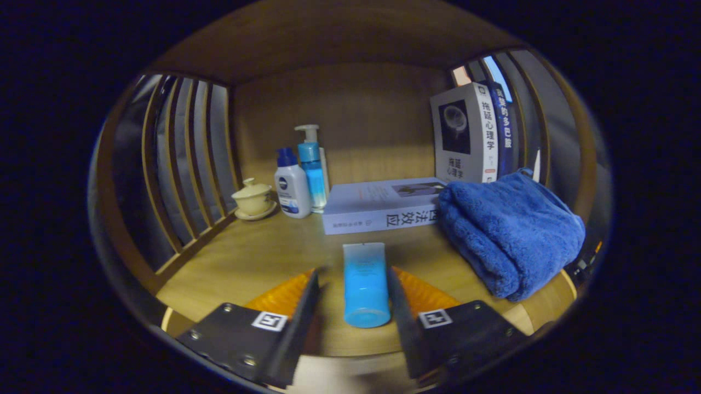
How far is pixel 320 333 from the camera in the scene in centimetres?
9.8

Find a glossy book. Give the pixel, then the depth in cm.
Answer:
(383, 206), 24.8 cm

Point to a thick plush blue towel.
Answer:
[509,229]

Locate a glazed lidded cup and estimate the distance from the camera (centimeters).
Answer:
(253, 198), 28.4 centimeters

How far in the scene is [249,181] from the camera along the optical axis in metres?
0.298

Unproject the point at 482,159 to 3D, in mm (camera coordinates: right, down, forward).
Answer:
(191, -77, 209)

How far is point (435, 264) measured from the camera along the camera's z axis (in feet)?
0.538

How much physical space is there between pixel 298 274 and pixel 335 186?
0.790ft

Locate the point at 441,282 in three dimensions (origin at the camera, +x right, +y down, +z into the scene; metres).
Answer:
(0.081, 0.083, 0.138)

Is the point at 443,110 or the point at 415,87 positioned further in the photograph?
the point at 415,87

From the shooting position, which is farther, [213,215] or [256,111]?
[256,111]

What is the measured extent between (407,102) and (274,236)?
400mm

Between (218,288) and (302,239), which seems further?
(302,239)

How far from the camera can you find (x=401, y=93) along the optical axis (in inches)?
12.24

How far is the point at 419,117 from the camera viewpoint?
1.101 ft

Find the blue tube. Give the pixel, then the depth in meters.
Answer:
[364,284], 0.116 meters

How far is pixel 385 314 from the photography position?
0.308 feet

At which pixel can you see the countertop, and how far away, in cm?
(235, 263), 18.2 cm

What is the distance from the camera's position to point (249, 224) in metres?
0.295

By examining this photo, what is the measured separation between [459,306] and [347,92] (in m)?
0.415

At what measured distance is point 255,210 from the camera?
295 mm

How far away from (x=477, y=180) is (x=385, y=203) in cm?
15.8
